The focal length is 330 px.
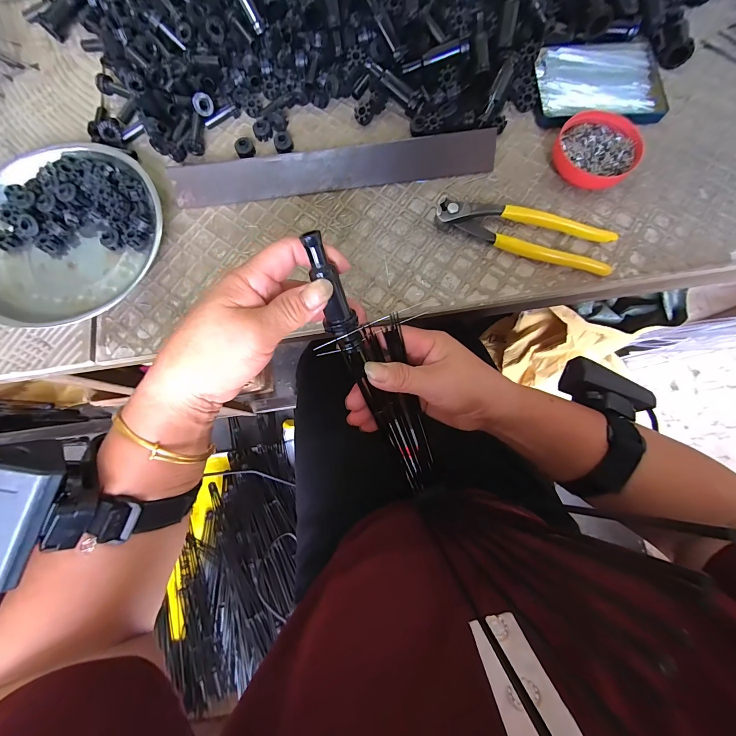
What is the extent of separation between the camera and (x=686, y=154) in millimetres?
342

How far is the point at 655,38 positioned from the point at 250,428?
1.049 metres

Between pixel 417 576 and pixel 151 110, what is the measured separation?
1.637 ft

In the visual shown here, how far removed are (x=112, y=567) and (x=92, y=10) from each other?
59.1 centimetres

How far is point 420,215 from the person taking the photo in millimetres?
325

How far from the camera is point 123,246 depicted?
1.044 feet

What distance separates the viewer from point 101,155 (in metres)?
0.323

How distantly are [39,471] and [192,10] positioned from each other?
45.6cm

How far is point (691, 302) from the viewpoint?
758mm

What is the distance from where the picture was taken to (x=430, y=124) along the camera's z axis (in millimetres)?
329

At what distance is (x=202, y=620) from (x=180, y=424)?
1045 millimetres

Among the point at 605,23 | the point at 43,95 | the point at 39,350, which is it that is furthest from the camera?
the point at 43,95

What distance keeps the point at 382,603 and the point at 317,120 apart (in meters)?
0.447

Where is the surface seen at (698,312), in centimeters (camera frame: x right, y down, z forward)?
(76.0, -12.7, 75.0)

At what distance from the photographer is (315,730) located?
0.480 feet

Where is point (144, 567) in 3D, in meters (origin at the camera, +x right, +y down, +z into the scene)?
(-0.143, 0.127, 0.208)

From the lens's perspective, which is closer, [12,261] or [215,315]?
[215,315]

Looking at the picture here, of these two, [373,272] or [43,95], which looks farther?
[43,95]

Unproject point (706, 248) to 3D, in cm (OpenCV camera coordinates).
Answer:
(32.7, -11.5, 31.5)

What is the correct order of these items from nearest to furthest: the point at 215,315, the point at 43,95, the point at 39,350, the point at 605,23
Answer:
the point at 215,315, the point at 39,350, the point at 605,23, the point at 43,95

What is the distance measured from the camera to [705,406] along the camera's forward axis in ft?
2.427

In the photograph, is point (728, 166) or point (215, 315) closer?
point (215, 315)

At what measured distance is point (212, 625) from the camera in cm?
90.1
